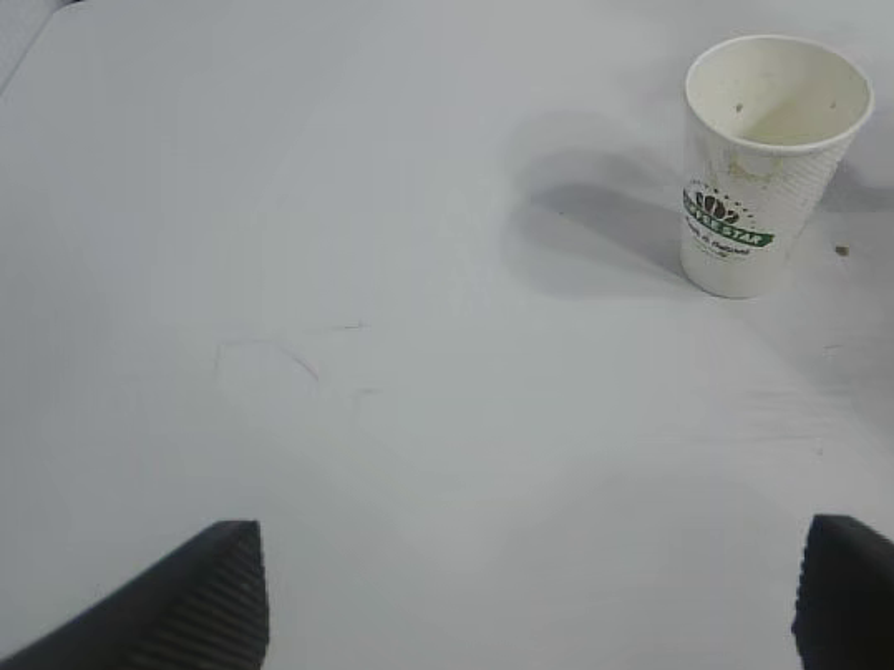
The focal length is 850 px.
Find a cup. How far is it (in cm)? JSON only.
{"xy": [773, 158], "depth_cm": 38.8}
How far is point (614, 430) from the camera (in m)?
0.437
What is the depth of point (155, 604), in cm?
9.3
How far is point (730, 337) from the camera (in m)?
0.470
